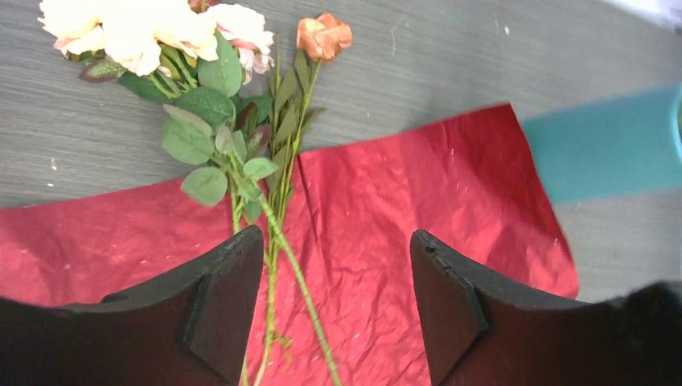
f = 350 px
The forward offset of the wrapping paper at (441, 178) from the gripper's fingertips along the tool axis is 0.171 m.
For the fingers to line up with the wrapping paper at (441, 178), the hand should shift 0.111 m to the right.
